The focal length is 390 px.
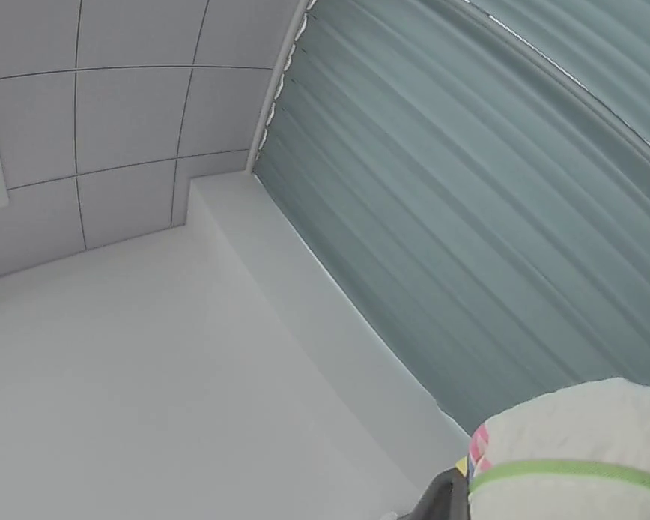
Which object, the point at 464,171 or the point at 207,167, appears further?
the point at 207,167

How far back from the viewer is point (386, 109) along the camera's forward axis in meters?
1.797

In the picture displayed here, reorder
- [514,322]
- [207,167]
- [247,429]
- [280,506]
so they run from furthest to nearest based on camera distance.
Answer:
[207,167], [247,429], [280,506], [514,322]

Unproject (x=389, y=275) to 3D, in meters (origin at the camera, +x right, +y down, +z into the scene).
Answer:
(0.336, 0.081, 2.064)

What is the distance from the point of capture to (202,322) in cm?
243.4

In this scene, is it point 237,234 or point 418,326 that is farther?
point 237,234

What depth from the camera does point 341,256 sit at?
7.635ft

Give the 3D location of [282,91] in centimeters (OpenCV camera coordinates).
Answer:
(-30.5, -104.1, 241.1)

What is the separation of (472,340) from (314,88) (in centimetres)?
162.3

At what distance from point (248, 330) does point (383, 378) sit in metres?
0.908

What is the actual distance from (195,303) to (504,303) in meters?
1.852

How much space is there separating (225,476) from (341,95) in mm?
2024

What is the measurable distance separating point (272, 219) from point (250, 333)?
72.9 cm

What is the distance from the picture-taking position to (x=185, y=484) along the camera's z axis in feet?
5.909

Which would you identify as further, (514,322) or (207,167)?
(207,167)

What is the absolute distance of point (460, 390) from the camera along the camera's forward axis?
1876mm

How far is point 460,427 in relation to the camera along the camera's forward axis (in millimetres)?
1935

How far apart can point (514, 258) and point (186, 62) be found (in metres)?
1.921

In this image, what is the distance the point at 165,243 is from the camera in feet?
9.024

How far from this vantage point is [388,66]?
1.723 meters

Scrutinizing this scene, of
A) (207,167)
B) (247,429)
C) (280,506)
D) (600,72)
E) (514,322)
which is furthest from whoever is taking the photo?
(207,167)

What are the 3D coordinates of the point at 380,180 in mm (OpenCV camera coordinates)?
(269, -398, 1944)

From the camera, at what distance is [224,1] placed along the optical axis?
1.818 metres
